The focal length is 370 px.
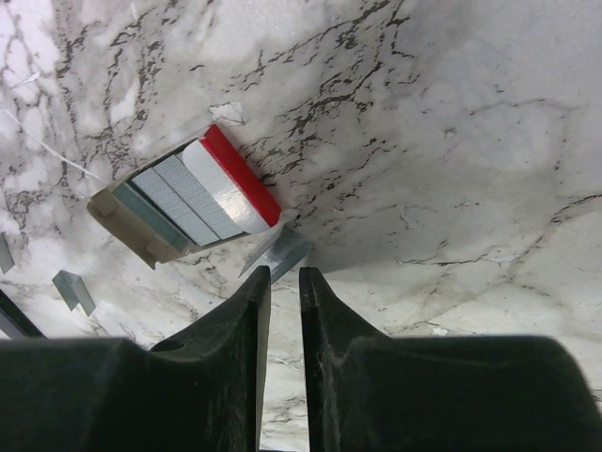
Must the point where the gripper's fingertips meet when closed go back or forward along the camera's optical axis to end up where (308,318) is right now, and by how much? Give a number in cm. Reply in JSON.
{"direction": "back", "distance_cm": 5.7}

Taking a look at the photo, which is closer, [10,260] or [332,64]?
[332,64]

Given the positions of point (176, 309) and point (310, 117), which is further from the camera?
point (176, 309)

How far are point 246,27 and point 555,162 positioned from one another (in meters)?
0.087

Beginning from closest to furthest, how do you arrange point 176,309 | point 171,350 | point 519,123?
point 171,350
point 519,123
point 176,309

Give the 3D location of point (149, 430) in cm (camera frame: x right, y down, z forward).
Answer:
(-1.5, 2.0, 3.6)

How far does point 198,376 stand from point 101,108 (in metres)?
0.113

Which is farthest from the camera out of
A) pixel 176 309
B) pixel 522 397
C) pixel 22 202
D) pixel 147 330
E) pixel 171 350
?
pixel 147 330

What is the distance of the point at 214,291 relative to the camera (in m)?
0.187

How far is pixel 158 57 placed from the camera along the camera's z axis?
105 mm

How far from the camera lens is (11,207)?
0.605 ft

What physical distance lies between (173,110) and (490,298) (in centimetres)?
12.9

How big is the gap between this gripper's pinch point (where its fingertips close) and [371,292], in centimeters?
3.6

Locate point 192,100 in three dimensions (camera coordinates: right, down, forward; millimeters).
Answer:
(-34, -39, 112)

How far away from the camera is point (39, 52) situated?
4.52 inches

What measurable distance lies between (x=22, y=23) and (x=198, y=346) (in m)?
0.112

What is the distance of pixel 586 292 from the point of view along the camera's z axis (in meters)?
0.122

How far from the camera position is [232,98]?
0.354ft

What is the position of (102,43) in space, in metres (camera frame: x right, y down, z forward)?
(-0.059, -0.054, 0.107)

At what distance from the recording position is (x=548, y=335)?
0.465 ft

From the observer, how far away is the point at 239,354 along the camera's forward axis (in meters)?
0.067

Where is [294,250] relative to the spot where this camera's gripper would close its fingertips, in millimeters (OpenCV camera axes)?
(4, -10, -4)

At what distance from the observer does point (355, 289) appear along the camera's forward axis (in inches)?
6.08

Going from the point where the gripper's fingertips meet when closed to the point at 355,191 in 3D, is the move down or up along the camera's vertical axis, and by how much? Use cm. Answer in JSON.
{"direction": "up", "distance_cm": 3.0}

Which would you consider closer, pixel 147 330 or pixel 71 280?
pixel 71 280

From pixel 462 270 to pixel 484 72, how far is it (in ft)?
0.230

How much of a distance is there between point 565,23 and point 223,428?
0.103 metres
